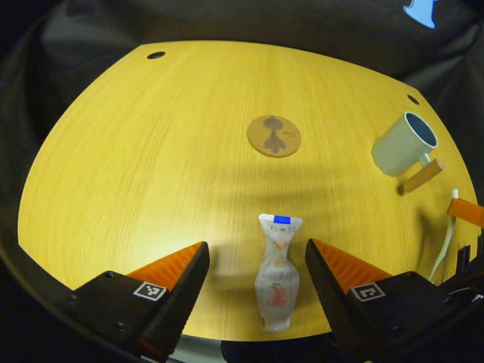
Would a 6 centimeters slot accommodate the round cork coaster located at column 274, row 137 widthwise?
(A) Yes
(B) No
B
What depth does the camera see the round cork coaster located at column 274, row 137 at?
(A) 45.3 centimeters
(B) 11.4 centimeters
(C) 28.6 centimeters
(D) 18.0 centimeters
C
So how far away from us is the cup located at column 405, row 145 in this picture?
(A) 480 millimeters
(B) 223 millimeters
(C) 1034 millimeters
B
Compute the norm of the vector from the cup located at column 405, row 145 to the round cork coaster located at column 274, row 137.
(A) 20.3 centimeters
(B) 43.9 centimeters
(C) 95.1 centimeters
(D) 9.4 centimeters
A
